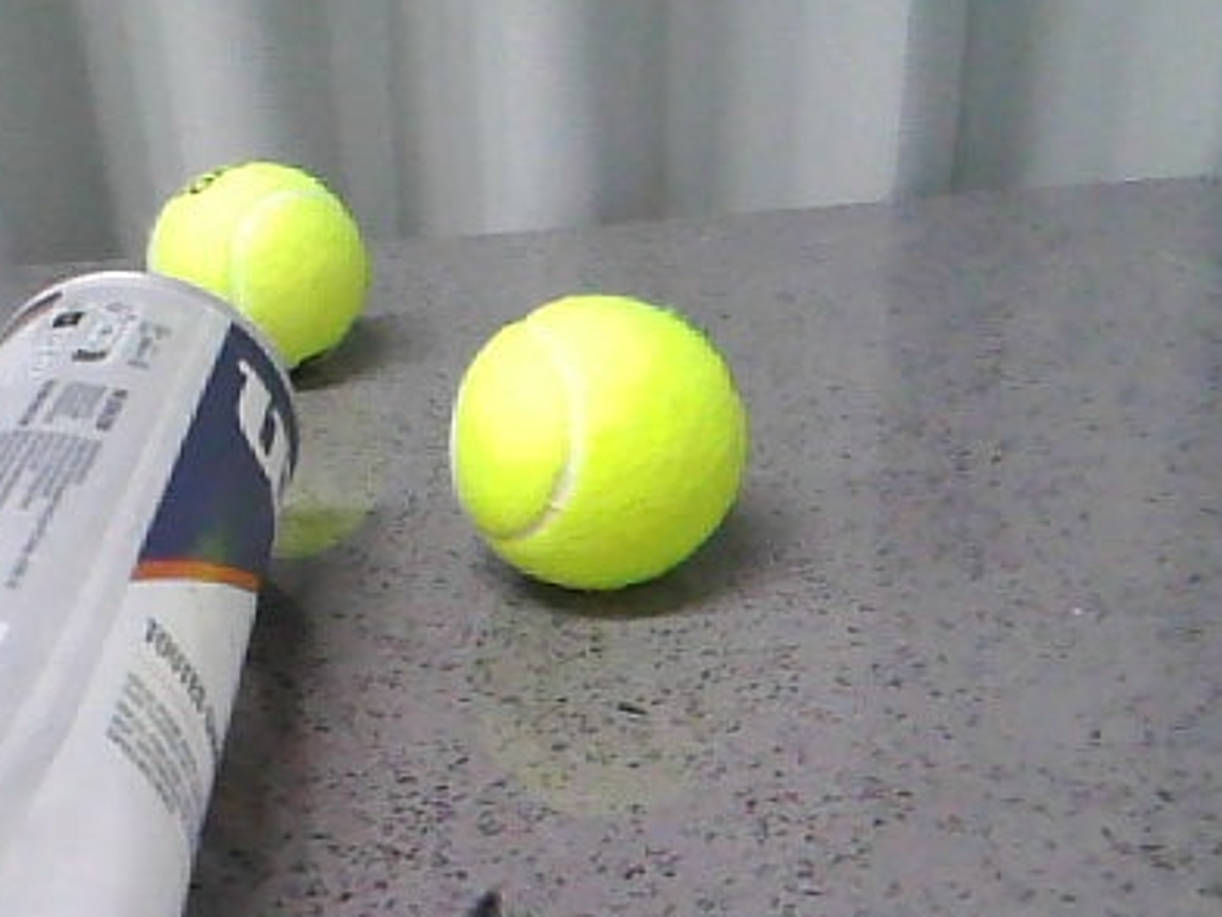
Can you estimate how wide the ball seen at (596, 441) actually is? Tell me briefly. Answer: It measures about 0.067 m.
Is the ball seen at (596, 441) farther from the camera than the tennis can seen at (4, 731), or is it the other way around? Tell me briefly. Answer: The ball is more distant.
How far do you reckon the tennis can seen at (4, 731) is from the ball seen at (596, 441)? Tell me briefly. Answer: Looks like 0.158 m.
